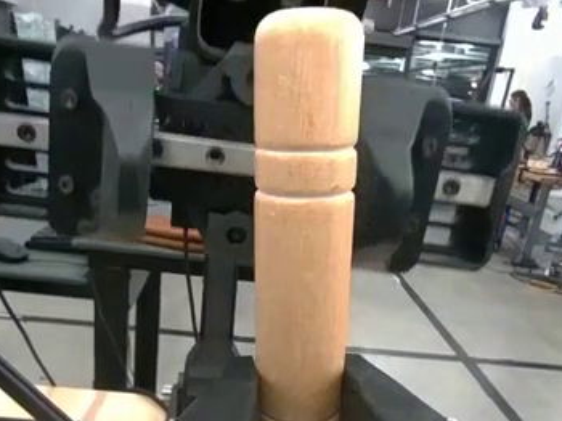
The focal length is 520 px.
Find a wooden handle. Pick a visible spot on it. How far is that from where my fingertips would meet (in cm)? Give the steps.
Where the fingertips would meet: at (294, 377), depth ≈ 10.9 cm
Wooden handle: at (307, 50), depth ≈ 7.6 cm
Ahead = object depth - fingertip depth = 7.6 - 10.9 = -3.3 cm
Right of the fingertips ≈ -0.1 cm
Down from the fingertips ≈ -5.3 cm
Straight-line distance = sqrt(ahead^2 + right^2 + down^2) = sqrt((-3.3)^2 + (-0.1)^2 + (-5.3)^2) = 6.2 cm
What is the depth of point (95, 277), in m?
1.108
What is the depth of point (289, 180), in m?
0.082
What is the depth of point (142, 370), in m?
1.433
